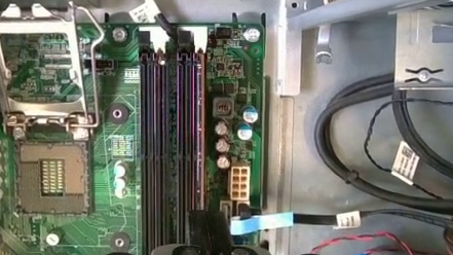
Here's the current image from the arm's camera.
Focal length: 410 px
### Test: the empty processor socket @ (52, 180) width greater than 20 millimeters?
yep

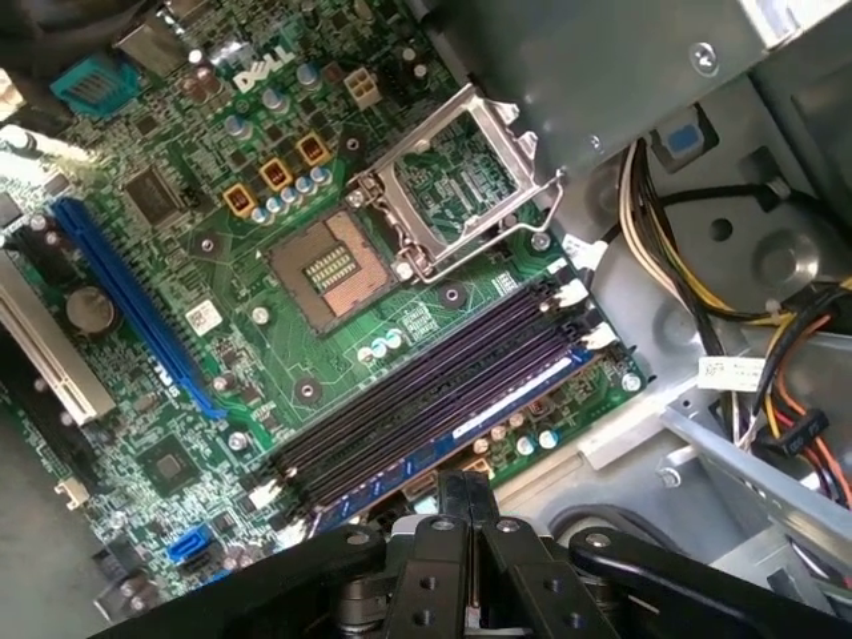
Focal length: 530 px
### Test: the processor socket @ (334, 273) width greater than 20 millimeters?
yep

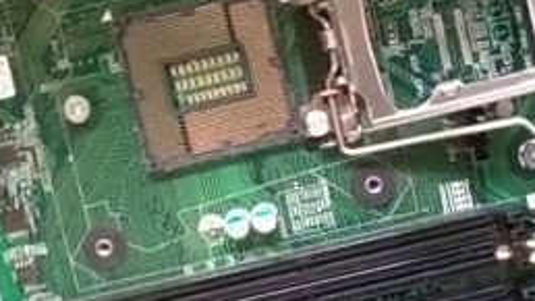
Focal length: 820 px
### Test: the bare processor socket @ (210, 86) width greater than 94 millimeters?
nope

